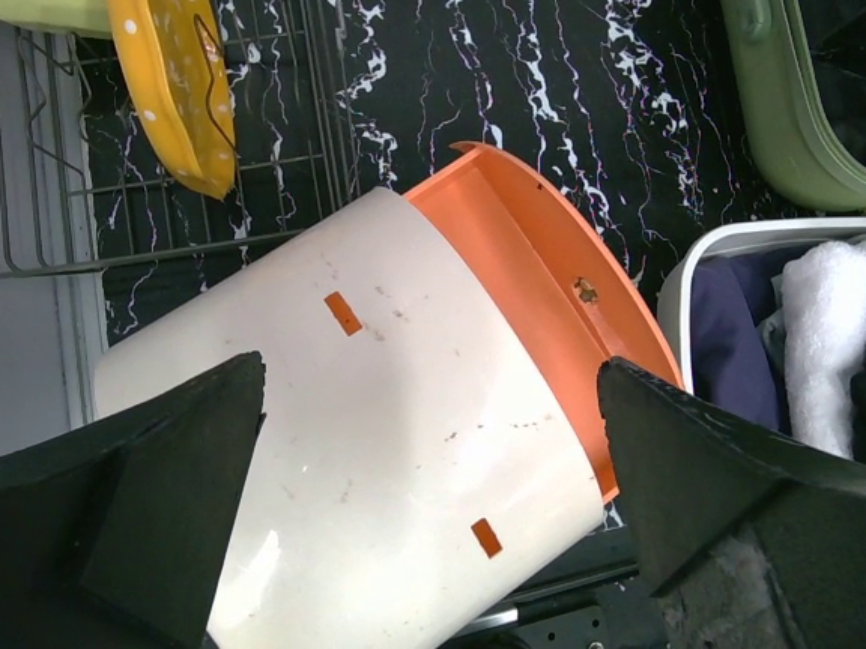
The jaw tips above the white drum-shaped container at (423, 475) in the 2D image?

Yes.

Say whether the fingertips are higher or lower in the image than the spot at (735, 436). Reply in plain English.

In the image, the fingertips appear higher than the spot at (735, 436).

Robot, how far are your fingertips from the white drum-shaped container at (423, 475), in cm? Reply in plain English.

10.3cm in a straight line.

